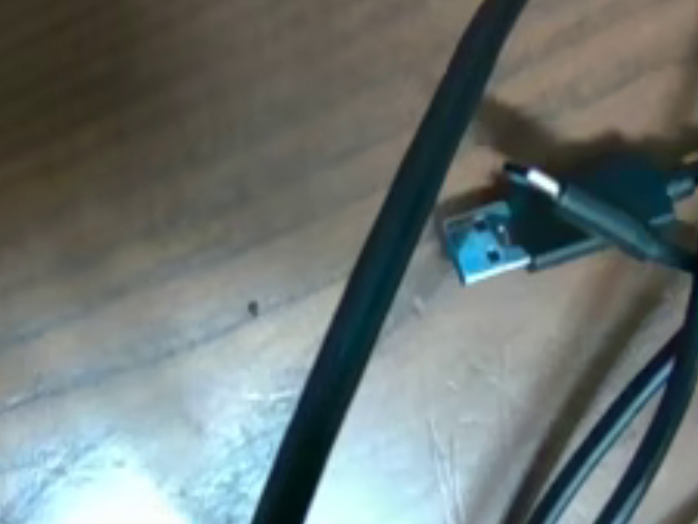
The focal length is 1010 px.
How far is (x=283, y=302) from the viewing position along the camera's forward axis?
17.9 cm

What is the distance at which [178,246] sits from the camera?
17.4cm

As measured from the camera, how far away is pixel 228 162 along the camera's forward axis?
0.174 metres

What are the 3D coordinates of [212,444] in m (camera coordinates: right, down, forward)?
(-0.025, 0.033, 0.179)

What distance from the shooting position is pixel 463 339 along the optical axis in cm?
18.8

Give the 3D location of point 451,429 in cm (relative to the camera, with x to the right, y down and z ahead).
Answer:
(1.8, 3.1, 19.0)

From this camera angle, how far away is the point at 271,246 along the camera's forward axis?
0.178 metres

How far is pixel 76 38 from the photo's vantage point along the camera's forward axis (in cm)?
16.6

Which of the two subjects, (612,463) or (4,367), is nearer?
(4,367)

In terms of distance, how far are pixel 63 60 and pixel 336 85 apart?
47 mm

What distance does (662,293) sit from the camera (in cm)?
19.7

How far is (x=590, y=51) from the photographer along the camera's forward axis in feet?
0.616

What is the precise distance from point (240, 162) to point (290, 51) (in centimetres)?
2.1

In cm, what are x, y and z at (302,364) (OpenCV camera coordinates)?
(-0.9, 1.8, 18.1)

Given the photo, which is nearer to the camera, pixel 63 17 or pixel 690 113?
pixel 63 17

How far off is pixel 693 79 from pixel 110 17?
0.350ft

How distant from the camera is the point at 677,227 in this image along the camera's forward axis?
0.640ft

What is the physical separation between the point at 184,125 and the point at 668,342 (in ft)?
0.328

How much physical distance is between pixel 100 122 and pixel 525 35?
7.7 cm

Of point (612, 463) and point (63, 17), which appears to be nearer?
point (63, 17)

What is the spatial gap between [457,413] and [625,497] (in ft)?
0.119
